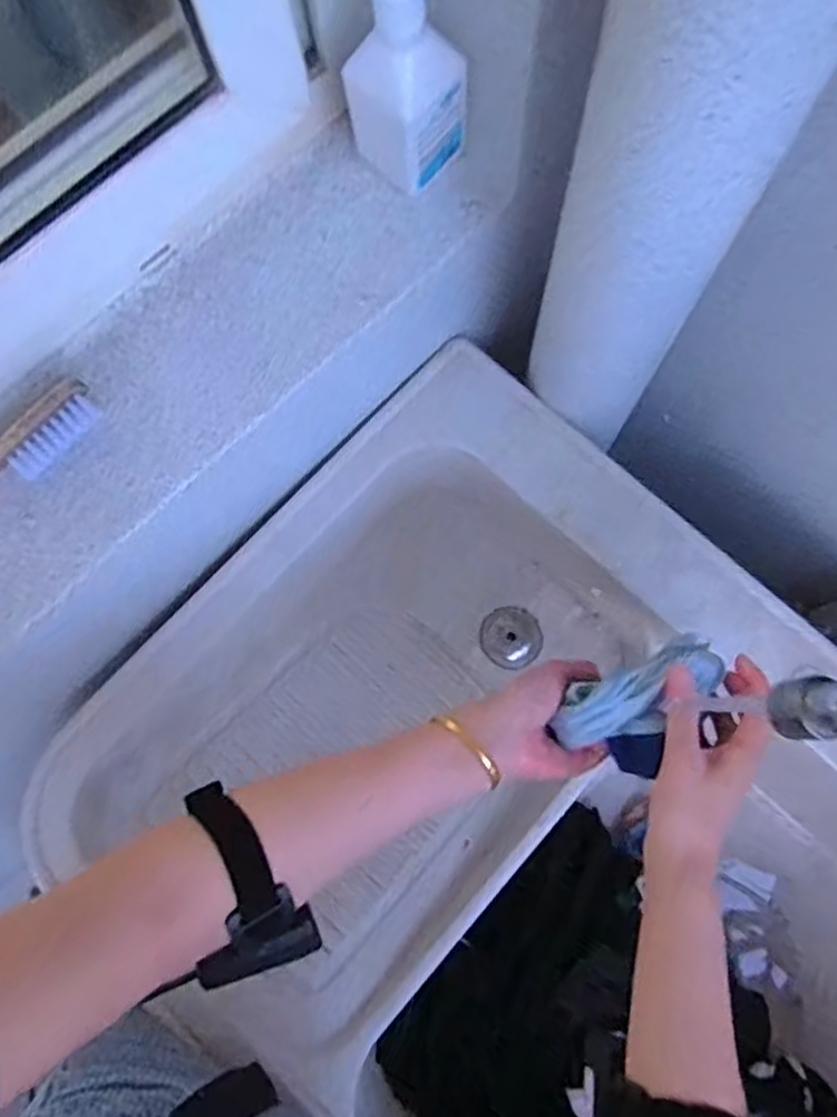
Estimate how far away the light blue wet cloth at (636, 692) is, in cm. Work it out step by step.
Edge pixels: (558, 743), (719, 656)
Real size ≈ 12.2 cm
Size in pixels = √((719 - 558)² + (743 - 656)²) = 183 px
Focal length ≈ 730 px
Distance = focal length · real size / size in pixels = 730 · 12.2 / 183 = 48.7 cm
